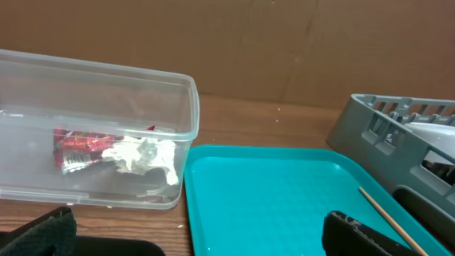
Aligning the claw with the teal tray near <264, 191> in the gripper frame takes 3.5 inches to the right and 6.5 inches down.
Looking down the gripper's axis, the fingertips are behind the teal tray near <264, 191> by 8.5 inches.
